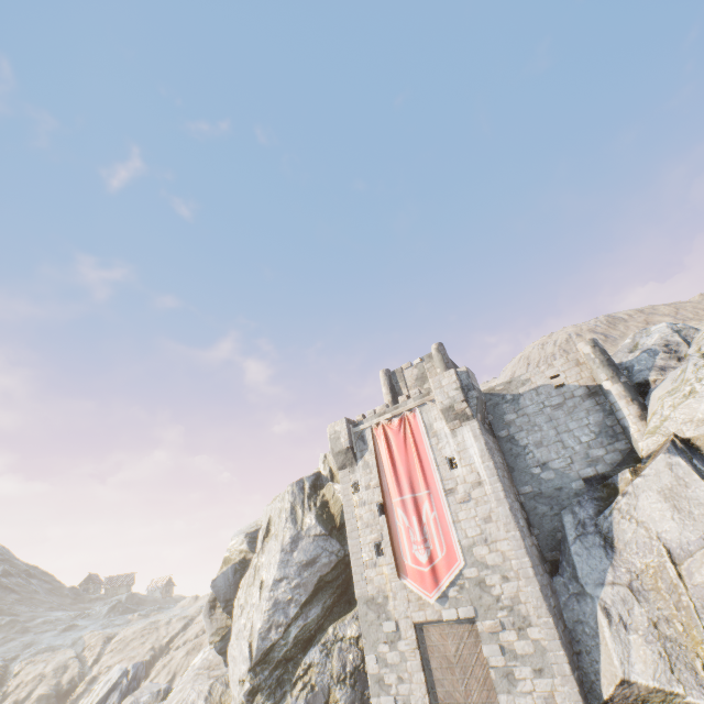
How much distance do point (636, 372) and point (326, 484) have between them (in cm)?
1982

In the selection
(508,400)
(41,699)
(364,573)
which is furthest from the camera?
(41,699)

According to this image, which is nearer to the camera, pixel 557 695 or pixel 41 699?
pixel 557 695

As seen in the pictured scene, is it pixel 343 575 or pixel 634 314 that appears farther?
pixel 634 314

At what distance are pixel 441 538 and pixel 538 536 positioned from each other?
481 centimetres

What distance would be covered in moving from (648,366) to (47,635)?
88421 millimetres

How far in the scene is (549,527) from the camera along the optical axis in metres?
17.0

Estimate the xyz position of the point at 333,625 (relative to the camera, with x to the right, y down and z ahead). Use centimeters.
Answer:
(-100, 1513, 1948)

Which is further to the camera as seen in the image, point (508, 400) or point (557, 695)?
point (508, 400)

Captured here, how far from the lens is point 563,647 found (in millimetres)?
13023

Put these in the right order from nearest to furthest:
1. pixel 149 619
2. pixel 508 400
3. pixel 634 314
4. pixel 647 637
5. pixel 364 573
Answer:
1. pixel 647 637
2. pixel 364 573
3. pixel 508 400
4. pixel 149 619
5. pixel 634 314

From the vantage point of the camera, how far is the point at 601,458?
1673cm

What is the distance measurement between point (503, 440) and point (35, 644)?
7689cm

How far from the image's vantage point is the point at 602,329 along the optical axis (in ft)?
257

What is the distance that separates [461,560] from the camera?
15906 mm

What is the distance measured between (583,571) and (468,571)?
15.1ft

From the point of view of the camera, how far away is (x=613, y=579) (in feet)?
44.6

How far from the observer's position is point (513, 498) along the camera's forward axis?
16.8 m

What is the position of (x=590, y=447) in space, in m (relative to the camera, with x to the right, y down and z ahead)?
(11.60, 4.63, 17.14)

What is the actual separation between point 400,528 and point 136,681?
103ft

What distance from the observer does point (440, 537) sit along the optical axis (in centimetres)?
1672

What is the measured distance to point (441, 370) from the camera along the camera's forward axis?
2531cm

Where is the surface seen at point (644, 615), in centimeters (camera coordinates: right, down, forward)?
(1012, 913, 1220)
